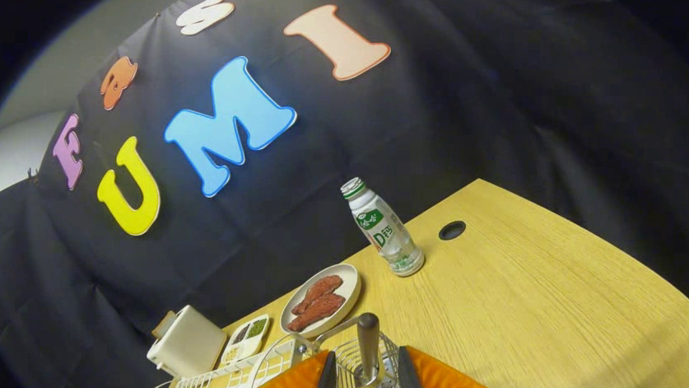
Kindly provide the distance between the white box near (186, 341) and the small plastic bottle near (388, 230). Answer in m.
0.593 meters
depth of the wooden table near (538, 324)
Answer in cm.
18.0 centimeters
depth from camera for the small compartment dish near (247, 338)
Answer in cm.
53.8 centimeters
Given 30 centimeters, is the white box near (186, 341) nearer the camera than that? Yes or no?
no
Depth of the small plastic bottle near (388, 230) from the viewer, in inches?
15.6 inches
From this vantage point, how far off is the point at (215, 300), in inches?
29.3 inches
